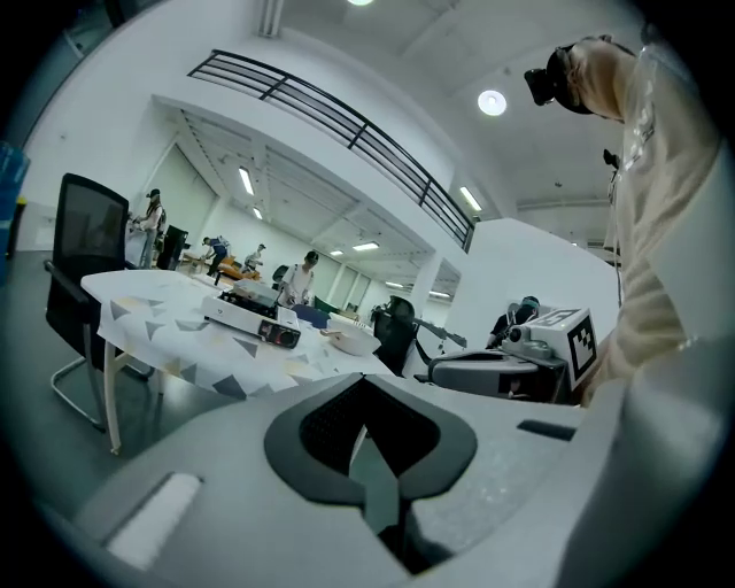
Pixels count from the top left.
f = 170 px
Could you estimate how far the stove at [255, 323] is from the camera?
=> 0.50 metres.
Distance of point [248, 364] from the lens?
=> 0.37 metres.
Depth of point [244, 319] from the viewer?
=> 0.48 metres.
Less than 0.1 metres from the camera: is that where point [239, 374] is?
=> No.
